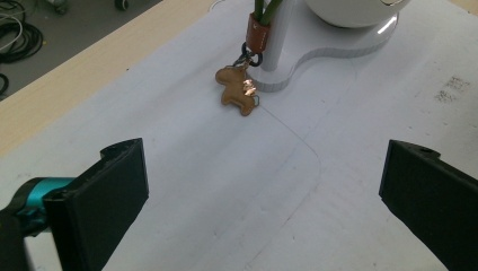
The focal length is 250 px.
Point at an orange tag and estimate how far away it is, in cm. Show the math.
Position in the image: (257, 31)
Endpoints: (247, 32), (267, 36)
Apparent size = sqrt((267 - 247)^2 + (36 - 32)^2) = 20 px
Real size ≈ 1.8 cm
Distance from the camera = focal length * real size / apparent size = 250 * 1.8 / 20 = 22.5 cm
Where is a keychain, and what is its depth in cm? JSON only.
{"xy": [239, 95], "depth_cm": 26.6}
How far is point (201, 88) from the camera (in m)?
0.28
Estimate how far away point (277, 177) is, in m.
0.24
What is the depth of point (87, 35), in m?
1.12
